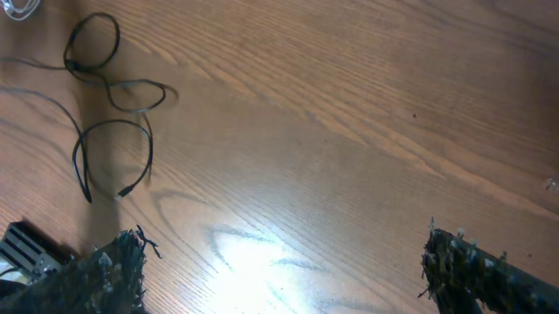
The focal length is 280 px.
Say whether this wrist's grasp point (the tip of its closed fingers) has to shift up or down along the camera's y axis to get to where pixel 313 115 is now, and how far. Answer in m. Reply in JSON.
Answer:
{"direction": "up", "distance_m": 0.094}

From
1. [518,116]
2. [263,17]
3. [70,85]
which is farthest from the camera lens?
[70,85]

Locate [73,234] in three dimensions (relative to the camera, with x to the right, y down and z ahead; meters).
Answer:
(-0.361, 0.140, 0.499)

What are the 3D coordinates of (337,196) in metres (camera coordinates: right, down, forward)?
(0.085, 0.057, 0.395)

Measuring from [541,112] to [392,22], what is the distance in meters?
0.219

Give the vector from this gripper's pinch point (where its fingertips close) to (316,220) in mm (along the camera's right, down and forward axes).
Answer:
(56, 56, 304)

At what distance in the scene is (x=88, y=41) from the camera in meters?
0.543

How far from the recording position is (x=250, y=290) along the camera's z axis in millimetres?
410

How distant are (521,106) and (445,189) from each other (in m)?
0.140

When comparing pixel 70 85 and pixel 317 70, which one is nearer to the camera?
pixel 317 70

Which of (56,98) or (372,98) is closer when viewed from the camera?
(372,98)

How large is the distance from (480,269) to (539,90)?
0.410 metres

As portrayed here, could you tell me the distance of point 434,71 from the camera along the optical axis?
0.383 metres

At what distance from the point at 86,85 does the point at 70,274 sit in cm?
58.2

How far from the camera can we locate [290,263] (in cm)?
40.0

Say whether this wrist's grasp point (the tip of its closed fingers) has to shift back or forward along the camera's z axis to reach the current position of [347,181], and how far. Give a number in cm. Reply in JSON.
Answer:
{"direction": "forward", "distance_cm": 30.0}

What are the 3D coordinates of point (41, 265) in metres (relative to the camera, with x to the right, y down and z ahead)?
(-0.395, 0.185, 0.471)

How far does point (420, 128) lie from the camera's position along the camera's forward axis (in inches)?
14.92

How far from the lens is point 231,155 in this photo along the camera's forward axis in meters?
0.442

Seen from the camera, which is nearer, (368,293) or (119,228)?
(368,293)

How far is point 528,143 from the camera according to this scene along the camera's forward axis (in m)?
0.346

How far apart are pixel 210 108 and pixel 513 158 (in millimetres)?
425

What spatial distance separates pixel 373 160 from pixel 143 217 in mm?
374

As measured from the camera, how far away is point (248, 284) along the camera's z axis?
0.411 meters

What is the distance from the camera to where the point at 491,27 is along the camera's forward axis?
0.372 metres

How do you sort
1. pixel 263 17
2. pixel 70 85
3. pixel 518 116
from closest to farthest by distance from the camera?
1. pixel 518 116
2. pixel 263 17
3. pixel 70 85

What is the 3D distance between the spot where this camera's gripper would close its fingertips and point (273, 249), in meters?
0.329
